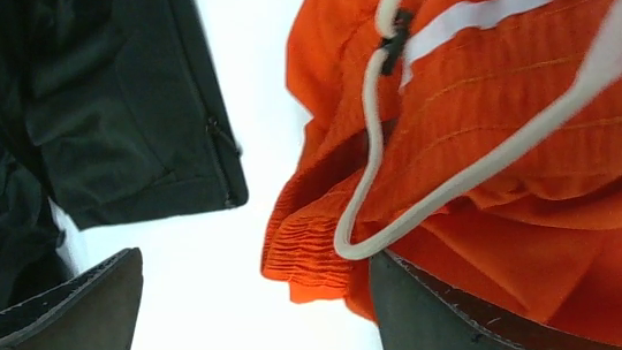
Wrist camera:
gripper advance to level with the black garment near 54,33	31 centimeters
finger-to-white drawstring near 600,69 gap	11 centimeters
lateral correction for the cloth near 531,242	Right
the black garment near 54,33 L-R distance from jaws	Left: 19 centimeters
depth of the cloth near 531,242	15 centimeters
